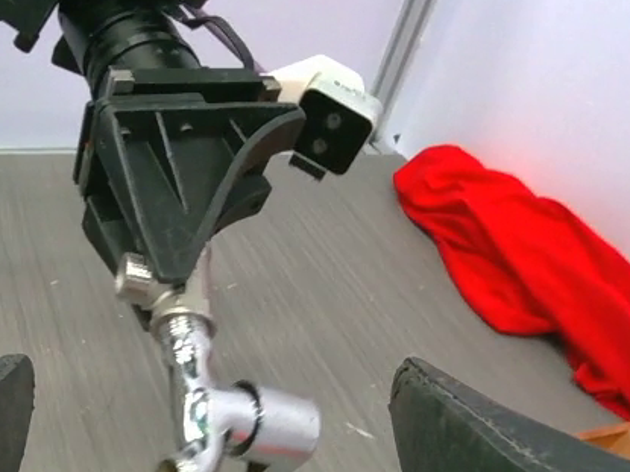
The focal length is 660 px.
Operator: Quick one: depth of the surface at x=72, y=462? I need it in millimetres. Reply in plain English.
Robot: The distance between the lens and the surface at x=72, y=462 is 419 mm.
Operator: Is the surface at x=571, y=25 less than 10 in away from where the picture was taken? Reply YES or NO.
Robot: NO
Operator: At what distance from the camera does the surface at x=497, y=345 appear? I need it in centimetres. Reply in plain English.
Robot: In this image, the depth of the surface at x=497, y=345 is roughly 67.7 cm.
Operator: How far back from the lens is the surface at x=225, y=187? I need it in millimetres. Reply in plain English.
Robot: The surface at x=225, y=187 has a depth from the camera of 280 mm.
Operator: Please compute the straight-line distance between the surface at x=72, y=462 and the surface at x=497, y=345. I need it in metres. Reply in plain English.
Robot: The distance from the surface at x=72, y=462 to the surface at x=497, y=345 is 0.432 m.
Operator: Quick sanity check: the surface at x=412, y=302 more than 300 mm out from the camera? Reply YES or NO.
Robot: YES
